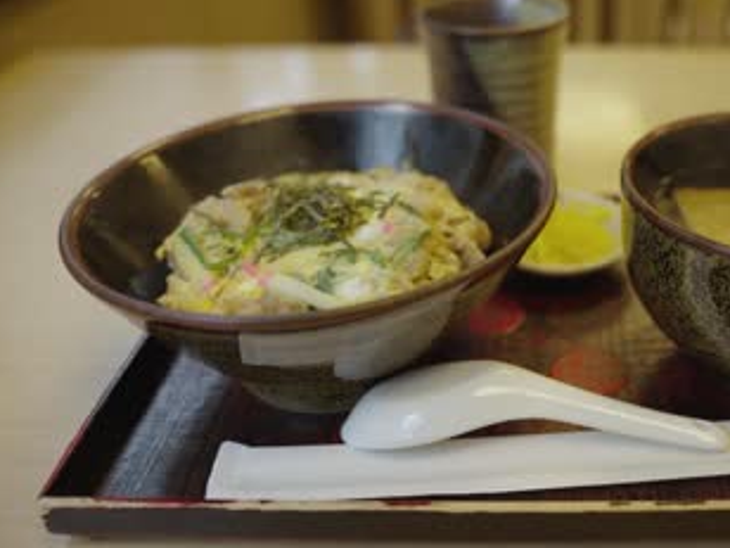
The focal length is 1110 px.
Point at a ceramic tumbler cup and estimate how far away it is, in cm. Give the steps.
Location: (498, 58)
Endpoints: (437, 3), (553, 110)
Size in the image = sqrt((553 - 437)**2 + (110 - 3)**2) = 158 px
True size ~ 7.6 cm
Distance from the camera = focal length * true size / size in the image = 1110 * 7.6 / 158 = 53.4 cm
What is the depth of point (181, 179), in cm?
44.8
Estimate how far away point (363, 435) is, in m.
0.362
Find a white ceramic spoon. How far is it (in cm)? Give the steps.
Location: (503, 399)
Endpoints: (361, 404), (726, 432)
Size in the image = sqrt((726 - 361)**2 + (432 - 404)**2) = 366 px
True size ~ 12.1 cm
Distance from the camera = focal length * true size / size in the image = 1110 * 12.1 / 366 = 36.7 cm
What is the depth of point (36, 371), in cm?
42.5
